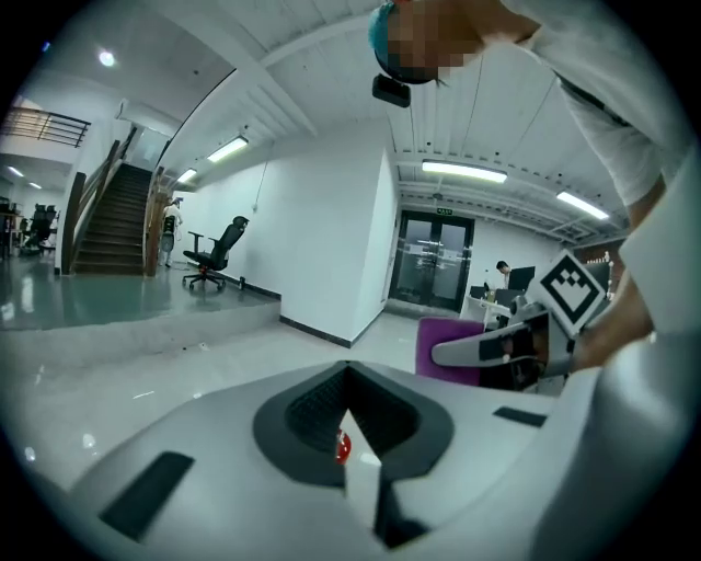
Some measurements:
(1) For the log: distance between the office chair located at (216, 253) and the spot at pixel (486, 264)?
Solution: About 5.16 m.
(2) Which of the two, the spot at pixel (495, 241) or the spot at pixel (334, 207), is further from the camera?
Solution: I think the spot at pixel (495, 241).
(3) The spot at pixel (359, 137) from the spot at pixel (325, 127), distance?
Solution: 0.64 m or so.
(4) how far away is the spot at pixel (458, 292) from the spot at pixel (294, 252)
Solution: ~3.69 m
